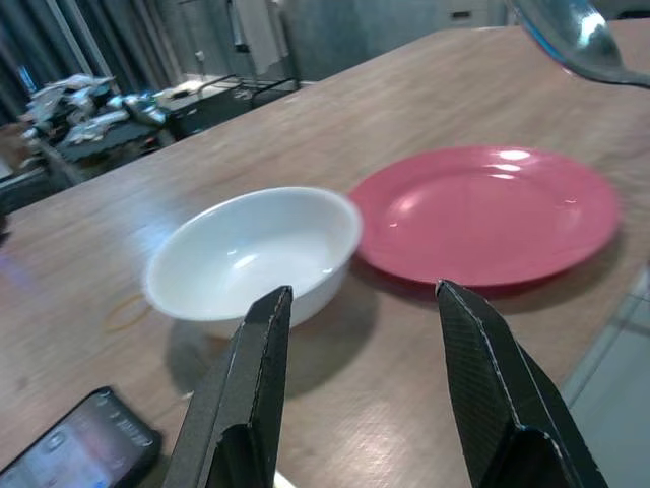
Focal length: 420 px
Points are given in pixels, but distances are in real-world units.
straight-line distance point [272, 218] to point [400, 162]: 158 mm
straight-line distance point [565, 362] to point [519, 407]: 201 mm
d(point [147, 179], point [500, 260]): 502 mm
point [519, 407] distance to camera: 67 mm
distance camera to point [272, 218]: 352 mm
depth to point [565, 362]: 234 mm
point [147, 179] camera range: 598 mm
camera-to-point [101, 417] distance: 240 mm
